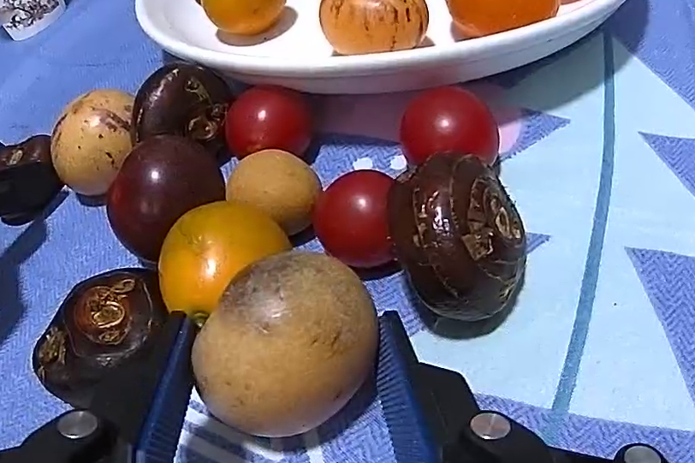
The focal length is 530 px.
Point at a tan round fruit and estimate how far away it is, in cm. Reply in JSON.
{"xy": [285, 348], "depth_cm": 10.0}
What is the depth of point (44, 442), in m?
0.07
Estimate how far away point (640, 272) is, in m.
0.12
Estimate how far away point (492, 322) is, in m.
0.13
